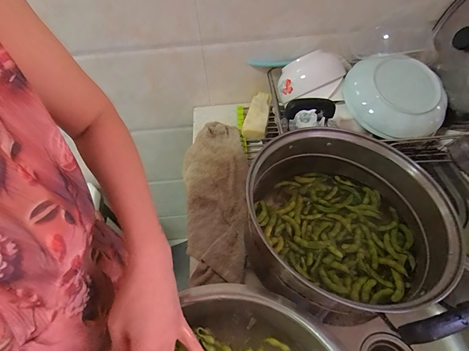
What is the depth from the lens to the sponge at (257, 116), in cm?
70.1
